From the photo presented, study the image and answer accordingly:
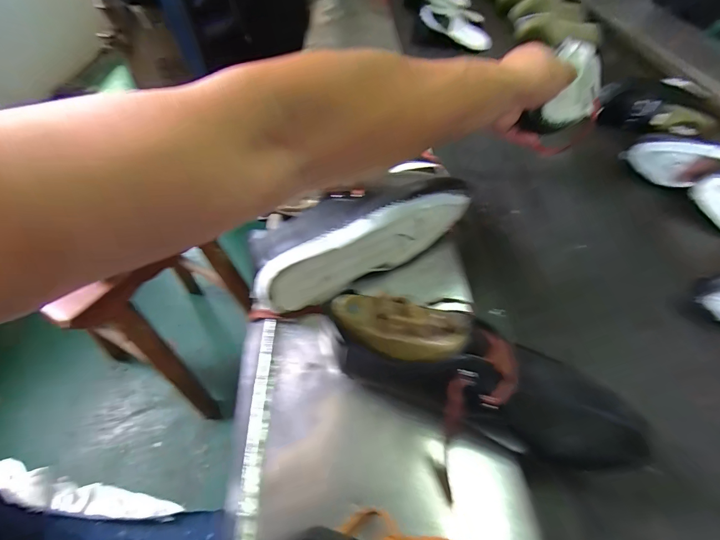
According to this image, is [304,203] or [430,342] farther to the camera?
[304,203]

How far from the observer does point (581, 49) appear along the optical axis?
0.413 metres

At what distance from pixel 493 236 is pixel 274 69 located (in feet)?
1.323

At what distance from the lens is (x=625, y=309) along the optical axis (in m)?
0.429

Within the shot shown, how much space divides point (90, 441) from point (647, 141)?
4.743 ft

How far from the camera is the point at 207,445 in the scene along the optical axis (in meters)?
0.923

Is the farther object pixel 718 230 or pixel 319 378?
pixel 718 230

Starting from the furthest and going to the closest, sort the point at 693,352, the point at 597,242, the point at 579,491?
the point at 597,242 → the point at 693,352 → the point at 579,491

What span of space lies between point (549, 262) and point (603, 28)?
100.7 cm

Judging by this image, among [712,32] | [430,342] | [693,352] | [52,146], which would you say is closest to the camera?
[52,146]

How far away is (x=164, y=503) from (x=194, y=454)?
526 millimetres

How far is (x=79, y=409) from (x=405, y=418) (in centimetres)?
108.7

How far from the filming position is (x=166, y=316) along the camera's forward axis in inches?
46.59

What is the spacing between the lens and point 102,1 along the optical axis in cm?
105.3

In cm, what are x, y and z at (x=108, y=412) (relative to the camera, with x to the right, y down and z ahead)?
(-70.9, 40.1, 95.9)

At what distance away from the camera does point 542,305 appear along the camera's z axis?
432mm

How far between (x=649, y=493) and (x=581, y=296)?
210 millimetres

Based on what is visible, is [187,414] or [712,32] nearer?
[187,414]

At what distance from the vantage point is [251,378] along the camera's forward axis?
36.0cm

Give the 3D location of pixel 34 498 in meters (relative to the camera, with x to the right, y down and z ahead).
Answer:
(-0.351, 0.246, 0.367)

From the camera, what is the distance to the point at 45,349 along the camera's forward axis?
990mm

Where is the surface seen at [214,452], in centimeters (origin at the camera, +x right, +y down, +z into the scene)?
(-38.7, 48.7, 90.9)

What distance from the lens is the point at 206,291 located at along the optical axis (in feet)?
3.955
